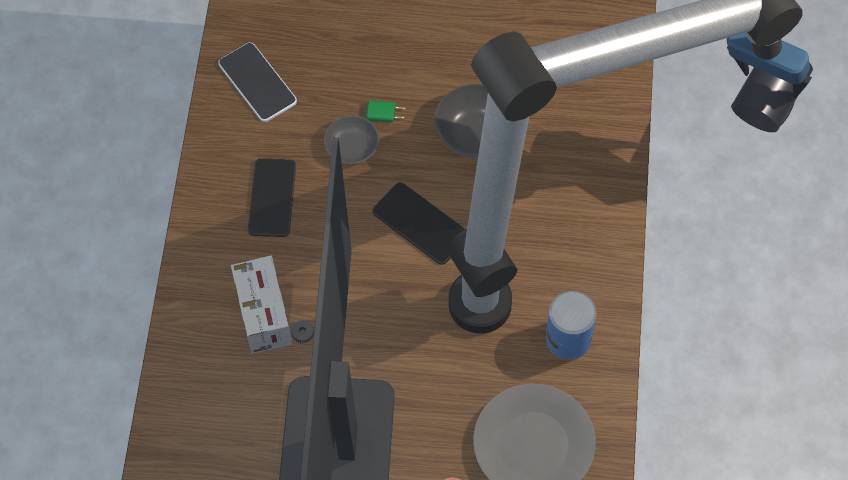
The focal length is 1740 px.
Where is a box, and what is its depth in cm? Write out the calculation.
Location: (261, 304)
Opposite edges: (251, 260), (272, 348)
Span in the image = √((272 - 251)² + (348 - 260)²) = 90 px
Actual span ≈ 14.6 cm
Depth = focal length × actual span / span in the image = 1740 × 14.6 / 90 = 282.3 cm
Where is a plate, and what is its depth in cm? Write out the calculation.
Location: (534, 435)
Opposite edges: (474, 432), (594, 432)
Span in the image = 594 - 474 = 120 px
Actual span ≈ 18.7 cm
Depth = focal length × actual span / span in the image = 1740 × 18.7 / 120 = 271.1 cm
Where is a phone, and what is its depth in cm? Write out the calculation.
Location: (257, 82)
Opposite edges: (241, 94), (273, 69)
Span in the image = √((273 - 241)² + (94 - 69)²) = 41 px
Actual span ≈ 7.1 cm
Depth = focal length × actual span / span in the image = 1740 × 7.1 / 41 = 301.3 cm
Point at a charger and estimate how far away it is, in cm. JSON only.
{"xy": [382, 111], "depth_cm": 298.9}
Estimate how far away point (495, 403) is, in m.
2.747
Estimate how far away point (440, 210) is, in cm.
291.5
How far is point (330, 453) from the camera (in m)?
2.580
